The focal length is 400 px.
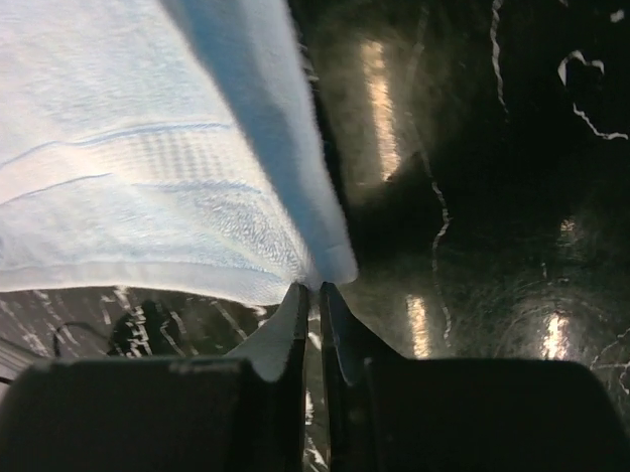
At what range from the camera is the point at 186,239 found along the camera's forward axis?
0.19m

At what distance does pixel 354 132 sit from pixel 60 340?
1.448 ft

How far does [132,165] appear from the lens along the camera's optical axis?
172 millimetres

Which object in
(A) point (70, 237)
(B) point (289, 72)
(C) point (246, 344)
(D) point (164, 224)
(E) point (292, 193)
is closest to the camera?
(C) point (246, 344)

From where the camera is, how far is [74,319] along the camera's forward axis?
36.1 cm

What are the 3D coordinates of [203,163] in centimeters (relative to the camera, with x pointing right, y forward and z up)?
(-4.4, 15.5, 2.8)

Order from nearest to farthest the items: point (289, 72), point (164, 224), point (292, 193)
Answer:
point (289, 72)
point (292, 193)
point (164, 224)

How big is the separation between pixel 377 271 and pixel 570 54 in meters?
0.09

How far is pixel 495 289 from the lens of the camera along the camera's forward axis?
12.6 cm

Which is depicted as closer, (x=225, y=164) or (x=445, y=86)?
(x=445, y=86)

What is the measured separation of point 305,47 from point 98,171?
0.12 m

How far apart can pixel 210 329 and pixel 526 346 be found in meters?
0.17

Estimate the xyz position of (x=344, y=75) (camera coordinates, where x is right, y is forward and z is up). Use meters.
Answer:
(0.008, 0.113, 0.046)

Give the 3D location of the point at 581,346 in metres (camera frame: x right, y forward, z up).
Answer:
(0.083, 0.121, -0.035)

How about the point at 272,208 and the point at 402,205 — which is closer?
the point at 402,205

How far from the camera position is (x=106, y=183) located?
18.9cm

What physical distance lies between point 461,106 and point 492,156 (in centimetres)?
1.6

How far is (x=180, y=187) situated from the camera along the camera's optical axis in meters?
0.17

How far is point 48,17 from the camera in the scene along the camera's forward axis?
0.15 metres

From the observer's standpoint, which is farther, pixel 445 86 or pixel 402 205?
pixel 402 205

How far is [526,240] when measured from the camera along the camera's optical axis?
0.11 metres

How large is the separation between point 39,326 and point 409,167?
0.48 m

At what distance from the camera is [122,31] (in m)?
0.14
